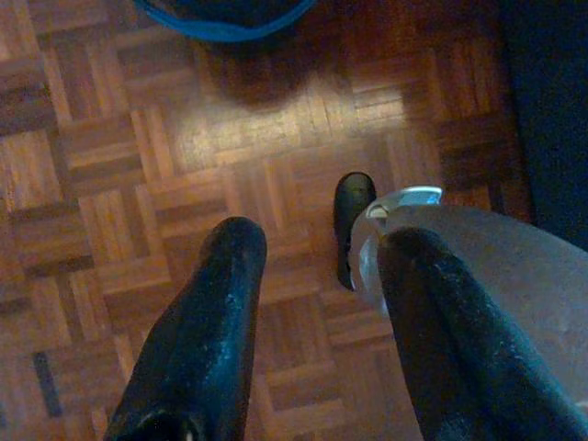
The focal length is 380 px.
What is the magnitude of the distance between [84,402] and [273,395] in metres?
0.34

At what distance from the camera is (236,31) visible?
17.81 inches

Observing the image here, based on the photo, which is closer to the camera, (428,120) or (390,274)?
(390,274)

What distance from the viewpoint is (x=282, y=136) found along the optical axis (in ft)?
2.03

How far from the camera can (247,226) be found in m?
0.10

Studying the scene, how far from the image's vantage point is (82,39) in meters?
0.61

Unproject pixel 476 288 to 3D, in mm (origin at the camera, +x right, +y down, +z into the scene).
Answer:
(34, 12, 69)

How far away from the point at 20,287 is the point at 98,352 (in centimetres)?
17.7

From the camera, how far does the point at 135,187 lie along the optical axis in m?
0.63

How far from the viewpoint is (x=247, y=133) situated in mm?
619

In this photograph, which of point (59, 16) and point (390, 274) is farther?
point (59, 16)

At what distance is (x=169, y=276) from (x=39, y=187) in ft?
0.87

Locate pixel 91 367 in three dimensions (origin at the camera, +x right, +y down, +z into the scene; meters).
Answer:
(-0.363, 0.259, 0.661)

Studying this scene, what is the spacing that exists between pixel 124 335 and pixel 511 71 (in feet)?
2.62

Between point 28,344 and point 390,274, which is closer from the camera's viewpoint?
point 390,274

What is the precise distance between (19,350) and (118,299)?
20.3cm

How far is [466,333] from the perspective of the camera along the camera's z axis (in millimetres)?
62

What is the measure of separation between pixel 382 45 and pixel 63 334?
740 mm

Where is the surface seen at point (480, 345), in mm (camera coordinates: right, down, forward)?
(30, 20, 60)

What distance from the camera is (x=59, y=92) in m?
0.62

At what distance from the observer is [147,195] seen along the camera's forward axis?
2.068ft
